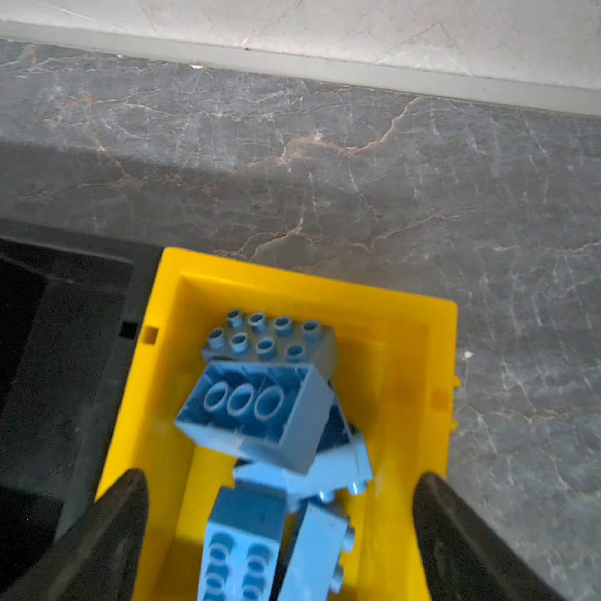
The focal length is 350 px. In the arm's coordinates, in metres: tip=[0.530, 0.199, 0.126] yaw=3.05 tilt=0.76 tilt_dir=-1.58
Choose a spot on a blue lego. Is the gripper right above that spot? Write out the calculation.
Blue lego: at (249, 516)
Where the gripper would land: (285, 467)
Error right in the image ~ -0.017 m
Error up in the image ~ -0.023 m
Image right, in the arm's axes = (cos(yaw), sin(yaw)) = (cos(3.05), sin(3.05)) = (-0.996, 0.091)
Image up, in the arm's axes = (-sin(yaw), cos(yaw)) = (-0.091, -0.996)
Move = error right * image right + error up * image up = -0.017 * (-0.996, 0.091) + (-0.023) * (-0.091, -0.996) = (0.019, 0.021) m
Target = tip + move = (0.530, 0.199) + (0.019, 0.021) = (0.549, 0.220) m
Distance to move = sqrt(0.019**2 + 0.021**2) = 0.028 m
Lined up (within 0.02 m)? 0.028 >= 0.02, so no
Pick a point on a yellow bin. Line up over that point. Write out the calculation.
Yellow bin: at (379, 402)
Where the gripper would land: (285, 467)
Error right in the image ~ 0.047 m
Error up in the image ~ 0.019 m
Image right, in the arm's axes = (cos(yaw), sin(yaw)) = (cos(3.05), sin(3.05)) = (-0.996, 0.091)
Image up, in the arm's axes = (-sin(yaw), cos(yaw)) = (-0.091, -0.996)
Move = error right * image right + error up * image up = 0.047 * (-0.996, 0.091) + 0.019 * (-0.091, -0.996) = (-0.049, -0.015) m
Target = tip + move = (0.530, 0.199) + (-0.049, -0.015) = (0.481, 0.184) m
Distance to move = sqrt((-0.049)**2 + (-0.015)**2) = 0.051 m
Already lined up (within 0.02 m)? 0.051 >= 0.02, so no
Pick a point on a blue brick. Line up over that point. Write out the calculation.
Blue brick: at (256, 339)
Where the gripper would land: (285, 467)
Error right in the image ~ -0.014 m
Error up in the image ~ 0.046 m
Image right, in the arm's axes = (cos(yaw), sin(yaw)) = (cos(3.05), sin(3.05)) = (-0.996, 0.091)
Image up, in the arm's axes = (-sin(yaw), cos(yaw)) = (-0.091, -0.996)
Move = error right * image right + error up * image up = -0.014 * (-0.996, 0.091) + 0.046 * (-0.091, -0.996) = (0.010, -0.047) m
Target = tip + move = (0.530, 0.199) + (0.010, -0.047) = (0.540, 0.152) m
Distance to move = sqrt(0.010**2 + (-0.047)**2) = 0.048 m
Already lined up (within 0.02 m)? 0.048 >= 0.02, so no
